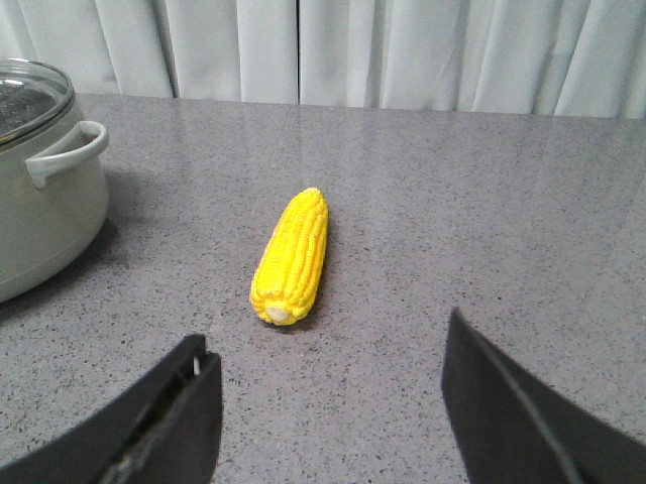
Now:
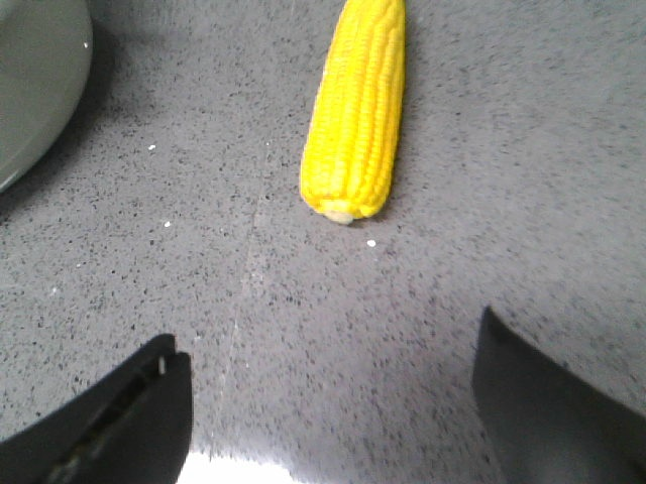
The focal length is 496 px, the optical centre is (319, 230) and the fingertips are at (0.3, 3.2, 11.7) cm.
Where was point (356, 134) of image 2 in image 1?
[293, 260]
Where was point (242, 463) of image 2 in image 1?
out of view
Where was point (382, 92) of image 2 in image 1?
[311, 242]
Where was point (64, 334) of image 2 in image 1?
[30, 405]
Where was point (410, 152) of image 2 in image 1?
[330, 291]
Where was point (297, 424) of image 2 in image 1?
[228, 469]
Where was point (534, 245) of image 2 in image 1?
[416, 347]
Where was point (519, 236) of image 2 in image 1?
[405, 341]
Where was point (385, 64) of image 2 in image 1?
[314, 229]
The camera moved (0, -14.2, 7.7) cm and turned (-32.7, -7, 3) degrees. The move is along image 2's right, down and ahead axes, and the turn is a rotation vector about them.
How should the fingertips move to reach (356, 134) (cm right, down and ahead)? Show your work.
Match in image 1: (293, 260)
Lens distortion: small
Without the rotation = (293, 260) rotated by (32.7, 7, -3) degrees = (350, -48)
Disparity in y = -48 - 134 = -182 px
Pixels from centre = -48 - 230 = -278 px
Depth = (focal length · move down - pixels from centre · move ahead) / disparity = (496 · (-14.2) - (-278) · 7.7) / (-182) = (-7043.2 - (-2140.6)) / (-182) = -4902.6 / (-182) = 26.9 cm
Right of the camera = (x - centre x) · depth / focal length = (356 - 319) · 26.9 / 496 = 2.0 cm
Down from the camera = (y - centre y) · depth / focal length = (134 - 230) · 26.9 / 496 = -5.2 cm
Offset = (right, down, depth) - fingertips = (2.0, -5.2, 26.9) - (0.3, 3.2, 11.7) = (1.7, -8.4, 15.2) cm
Would closing now pinch that exact spot? no
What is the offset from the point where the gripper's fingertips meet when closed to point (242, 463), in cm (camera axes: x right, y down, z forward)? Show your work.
Match in image 1: out of view, so can't triangulate
Depth ≈ 25.7 cm
Right of the camera = (x - centre x) · depth / focal length = (242 - 319) · 25.7 / 496 = -4.0 cm
Down from the camera = (y - centre y) · depth / focal length = (463 - 230) · 25.7 / 496 = 12.1 cm
Offset = (right, down, depth) - fingertips = (-4.0, 12.1, 25.7) - (0.3, 3.2, 11.7) = (-4.3, 8.9, 14.0) cm
Would closing now pinch that exact spot? no
